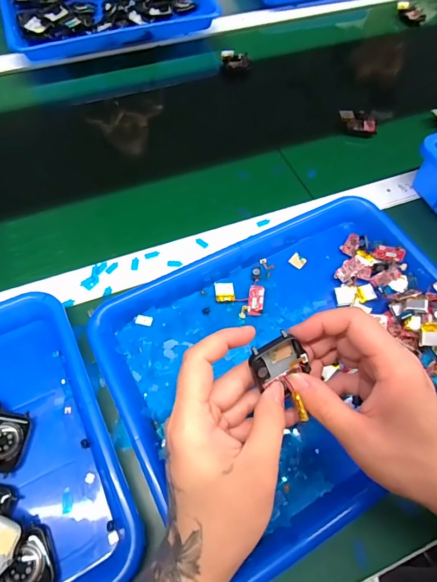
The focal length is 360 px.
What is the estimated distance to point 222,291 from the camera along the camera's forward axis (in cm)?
36.9

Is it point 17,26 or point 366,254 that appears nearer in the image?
point 366,254

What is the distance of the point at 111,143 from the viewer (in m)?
1.022

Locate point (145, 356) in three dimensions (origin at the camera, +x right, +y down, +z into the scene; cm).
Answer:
(-6.8, 6.1, 33.9)

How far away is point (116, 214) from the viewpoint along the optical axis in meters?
0.441

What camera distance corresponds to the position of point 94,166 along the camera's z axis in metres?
1.055

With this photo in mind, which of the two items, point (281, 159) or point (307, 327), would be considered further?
point (281, 159)

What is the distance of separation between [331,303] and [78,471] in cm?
27.7

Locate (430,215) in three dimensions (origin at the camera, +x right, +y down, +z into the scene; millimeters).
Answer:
(255, -91, 438)

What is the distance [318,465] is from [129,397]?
167mm

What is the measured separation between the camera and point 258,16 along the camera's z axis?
2.064 feet

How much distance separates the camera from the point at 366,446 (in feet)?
0.701

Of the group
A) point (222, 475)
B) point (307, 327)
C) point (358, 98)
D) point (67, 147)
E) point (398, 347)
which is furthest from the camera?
point (358, 98)

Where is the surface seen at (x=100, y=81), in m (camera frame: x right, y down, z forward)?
(-0.187, -0.332, 0.577)

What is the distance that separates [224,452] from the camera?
204 mm

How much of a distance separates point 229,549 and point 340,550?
5.76 inches

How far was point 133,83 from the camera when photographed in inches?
23.17

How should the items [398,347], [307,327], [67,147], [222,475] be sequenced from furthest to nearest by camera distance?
[67,147], [307,327], [398,347], [222,475]

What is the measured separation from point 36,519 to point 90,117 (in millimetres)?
791

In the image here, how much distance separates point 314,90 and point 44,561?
1.455 metres

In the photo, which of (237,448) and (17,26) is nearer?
(237,448)

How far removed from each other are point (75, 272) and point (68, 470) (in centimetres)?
19.1

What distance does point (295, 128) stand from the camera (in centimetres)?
139.4
